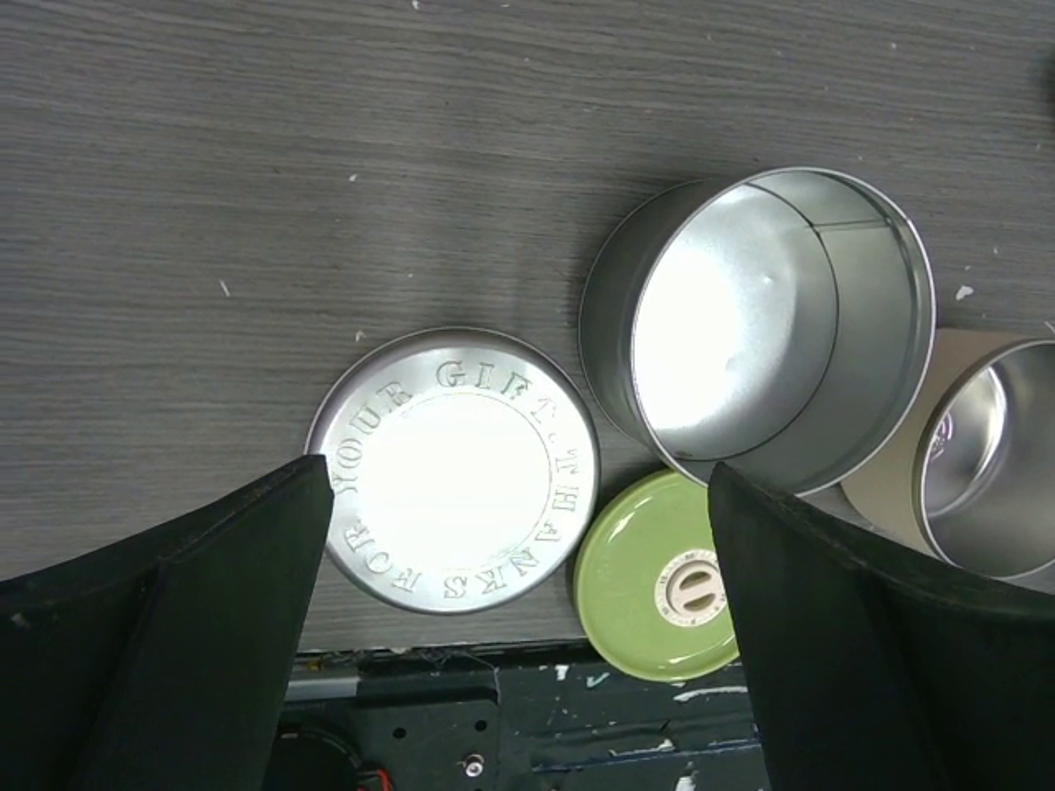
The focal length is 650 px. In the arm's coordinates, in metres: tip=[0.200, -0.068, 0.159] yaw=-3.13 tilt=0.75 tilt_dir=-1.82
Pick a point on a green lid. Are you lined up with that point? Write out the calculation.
Green lid: pixel (650, 594)
Going straight down, the gripper lands at: (450, 388)
Offset right in the picture: about 0.099 m
Offset up in the picture: about -0.107 m
Picture right, in the arm's axes = (cos(yaw), sin(yaw)) = (cos(-3.13), sin(-3.13)) = (-1.000, -0.012)
Picture up, in the arm's axes = (-sin(yaw), cos(yaw)) = (0.012, -1.000)
Move = offset right * picture right + offset up * picture up = 0.099 * (-1.000, -0.012) + (-0.107) * (0.012, -1.000) = (-0.100, 0.106) m
Goal = tip + move = (0.200, -0.068) + (-0.100, 0.106) = (0.100, 0.038) m
Distance to move = sqrt((-0.100)^2 + 0.106^2) = 0.146 m
Lined up (within 0.02 m)? 0.146 >= 0.02, so no
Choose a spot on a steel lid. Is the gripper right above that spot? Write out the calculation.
Steel lid: pixel (455, 440)
Going straight down, the gripper lands at: (450, 388)
Offset right in the picture: about 0.002 m
Offset up in the picture: about -0.023 m
Picture right, in the arm's axes = (cos(yaw), sin(yaw)) = (cos(-3.13), sin(-3.13)) = (-1.000, -0.012)
Picture up, in the arm's axes = (-sin(yaw), cos(yaw)) = (0.012, -1.000)
Move = offset right * picture right + offset up * picture up = 0.002 * (-1.000, -0.012) + (-0.023) * (0.012, -1.000) = (-0.002, 0.023) m
Goal = tip + move = (0.200, -0.068) + (-0.002, 0.023) = (0.198, -0.045) m
Distance to move = sqrt((-0.002)^2 + 0.023^2) = 0.023 m
Lined up (within 0.02 m)? 0.023 >= 0.02, so no
